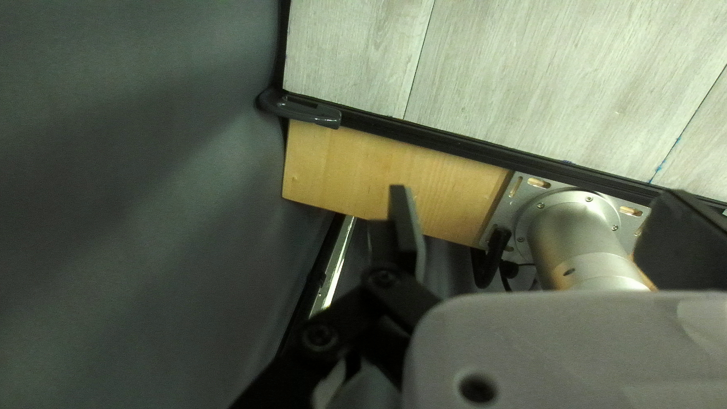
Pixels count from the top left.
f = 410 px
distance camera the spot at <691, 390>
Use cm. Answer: The camera sees the spot at <691, 390> at a depth of 6.4 centimetres.
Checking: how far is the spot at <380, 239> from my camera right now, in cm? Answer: From the lens, the spot at <380, 239> is about 12.6 centimetres away.
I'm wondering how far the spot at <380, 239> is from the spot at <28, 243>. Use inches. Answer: The Euclidean distance from the spot at <28, 243> to the spot at <380, 239> measures 8.6 inches.
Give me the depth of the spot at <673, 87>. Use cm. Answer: The spot at <673, 87> is at a depth of 43.8 centimetres.
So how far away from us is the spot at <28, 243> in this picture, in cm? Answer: Seen from the camera, the spot at <28, 243> lies at a depth of 22.8 centimetres.
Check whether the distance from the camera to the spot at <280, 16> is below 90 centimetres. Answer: yes
